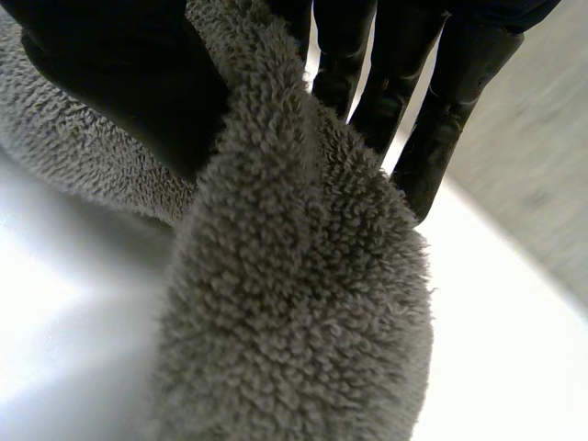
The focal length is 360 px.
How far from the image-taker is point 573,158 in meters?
0.52

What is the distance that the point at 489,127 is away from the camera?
22.87 inches

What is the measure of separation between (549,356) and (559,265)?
223mm

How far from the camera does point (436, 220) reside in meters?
0.45

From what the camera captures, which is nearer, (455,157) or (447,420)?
(447,420)

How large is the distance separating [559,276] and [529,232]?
0.247 feet

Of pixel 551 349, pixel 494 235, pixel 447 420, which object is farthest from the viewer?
pixel 494 235

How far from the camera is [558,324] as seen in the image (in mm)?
441

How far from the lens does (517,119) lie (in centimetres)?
55.4

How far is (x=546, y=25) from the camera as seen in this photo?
515 mm

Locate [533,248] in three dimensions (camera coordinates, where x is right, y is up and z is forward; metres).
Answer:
(0.381, -0.049, 0.563)

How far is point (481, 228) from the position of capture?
531 mm

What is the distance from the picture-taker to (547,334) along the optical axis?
408 mm

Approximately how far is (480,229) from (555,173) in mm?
141

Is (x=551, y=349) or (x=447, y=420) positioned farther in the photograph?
(x=551, y=349)

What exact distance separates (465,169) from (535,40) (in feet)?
0.68

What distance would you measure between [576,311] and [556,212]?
5.68 inches

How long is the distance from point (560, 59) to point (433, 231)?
33.5cm

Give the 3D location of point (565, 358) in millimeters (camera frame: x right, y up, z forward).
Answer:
(303, -156, 396)

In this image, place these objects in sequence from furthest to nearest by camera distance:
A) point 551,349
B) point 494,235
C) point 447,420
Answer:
point 494,235 → point 551,349 → point 447,420

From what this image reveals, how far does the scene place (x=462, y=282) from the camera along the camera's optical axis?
1.257ft

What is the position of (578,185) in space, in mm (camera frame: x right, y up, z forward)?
(414, 47, 516)

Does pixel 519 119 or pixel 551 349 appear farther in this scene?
pixel 519 119
